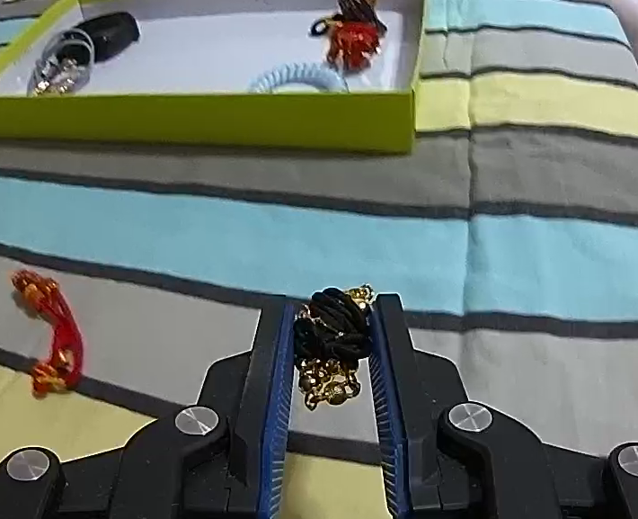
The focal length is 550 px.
As far as I can tell, the spot at pixel [75, 31] is 33.2 centimeters from the camera.
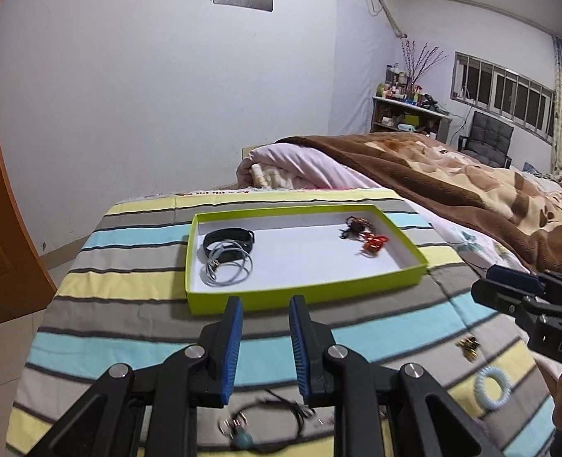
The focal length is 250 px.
As far as I can tell, the teal bead at [243, 441] is 13.2 centimeters from the camera.
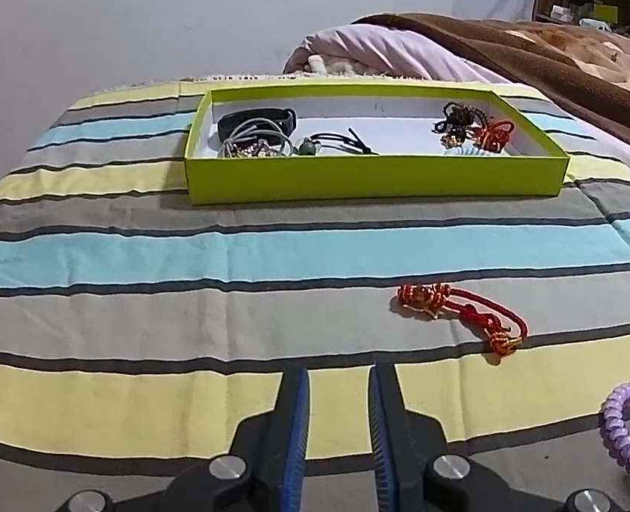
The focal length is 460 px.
As far as I can tell, the lime-green tray at [373, 185] is 30.4 centimeters from the camera.
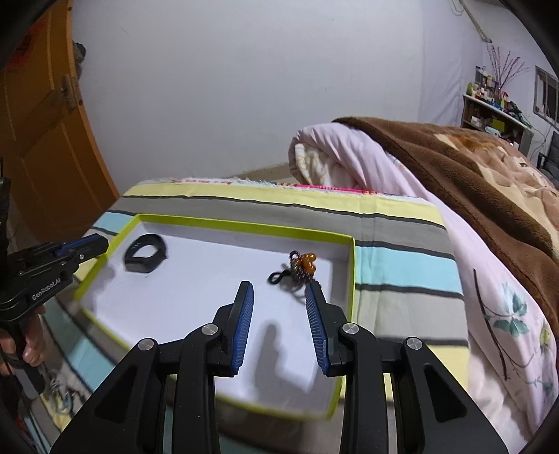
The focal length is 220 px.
As far as I can tell, the spot at pixel [213, 272] is 21.1 centimeters from the camera.
